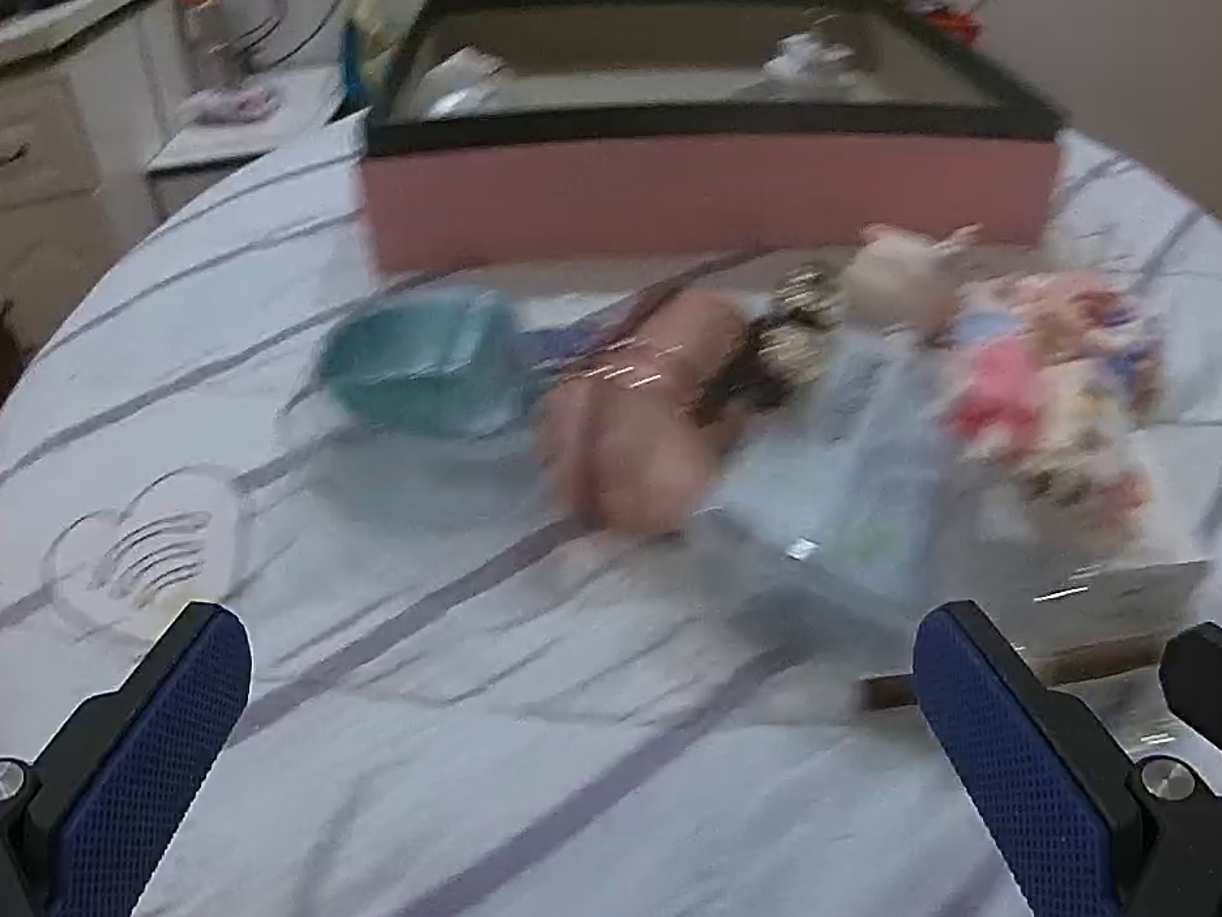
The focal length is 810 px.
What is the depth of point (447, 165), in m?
0.27
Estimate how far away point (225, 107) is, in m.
1.18
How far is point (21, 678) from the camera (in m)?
0.15
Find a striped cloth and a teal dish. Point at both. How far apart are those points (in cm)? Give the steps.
Striped cloth: at (545, 887), depth ≈ 12.1 cm
Teal dish: at (436, 362), depth ≈ 17.5 cm
Offset across the image ≈ 9.6 cm
Depth offset = 17.5 − 12.1 = 5.4 cm
Distance = √(offset across the image² + depth offset²) = √(9.6² + 5.4²) = 11.0 cm
